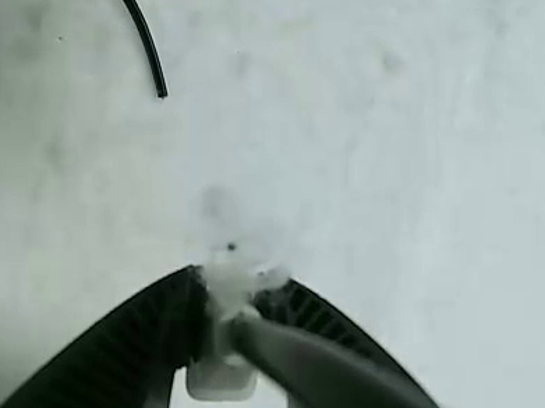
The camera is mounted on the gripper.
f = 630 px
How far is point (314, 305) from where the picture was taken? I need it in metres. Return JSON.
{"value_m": 0.121}
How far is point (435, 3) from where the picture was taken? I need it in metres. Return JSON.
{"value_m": 0.263}
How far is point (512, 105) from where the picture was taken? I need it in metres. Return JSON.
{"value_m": 0.267}
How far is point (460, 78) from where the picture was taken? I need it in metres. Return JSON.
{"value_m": 0.264}
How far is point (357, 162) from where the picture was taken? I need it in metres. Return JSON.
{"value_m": 0.256}
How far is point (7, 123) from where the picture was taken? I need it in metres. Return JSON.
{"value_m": 0.234}
